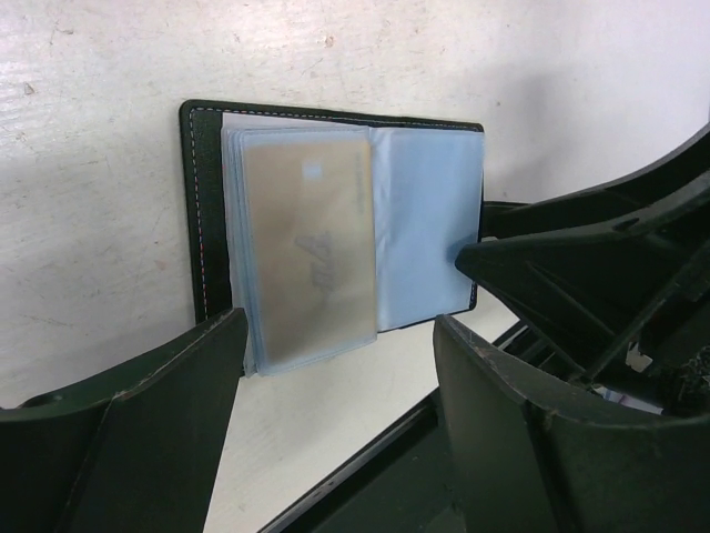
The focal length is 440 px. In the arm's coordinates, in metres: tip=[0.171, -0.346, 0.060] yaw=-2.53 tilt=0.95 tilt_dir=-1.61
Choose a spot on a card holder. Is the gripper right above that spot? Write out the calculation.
Card holder: at (423, 172)
Spot straight below the gripper: (289, 303)
Error right in the picture ≈ 0.073 m
Error up in the picture ≈ 0.053 m
Picture right, in the arm's axes = (cos(yaw), sin(yaw)) = (cos(-2.53), sin(-2.53)) = (-0.819, -0.574)
Picture up, in the arm's axes = (-sin(yaw), cos(yaw)) = (0.574, -0.819)
Move = error right × picture right + error up × picture up = 0.073 × (-0.819, -0.574) + 0.053 × (0.574, -0.819) = (-0.029, -0.085) m
Target = tip + move = (0.171, -0.346) + (-0.029, -0.085) = (0.142, -0.431) m
Distance to move = √((-0.029)² + (-0.085)²) = 0.090 m
Lined up (within 0.02 m)? 0.090 ≥ 0.02, so no
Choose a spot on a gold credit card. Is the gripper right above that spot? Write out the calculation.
Gold credit card: at (308, 189)
Spot straight below the gripper: (289, 303)
Error right in the picture ≈ 0.009 m
Error up in the picture ≈ 0.045 m
Picture right, in the arm's axes = (cos(yaw), sin(yaw)) = (cos(-2.53), sin(-2.53)) = (-0.819, -0.574)
Picture up, in the arm's axes = (-sin(yaw), cos(yaw)) = (0.574, -0.819)
Move = error right × picture right + error up × picture up = 0.009 × (-0.819, -0.574) + 0.045 × (0.574, -0.819) = (0.018, -0.042) m
Target = tip + move = (0.171, -0.346) + (0.018, -0.042) = (0.189, -0.388) m
Distance to move = √(0.018² + (-0.042)²) = 0.046 m
Lined up (within 0.02 m)? 0.046 ≥ 0.02, so no
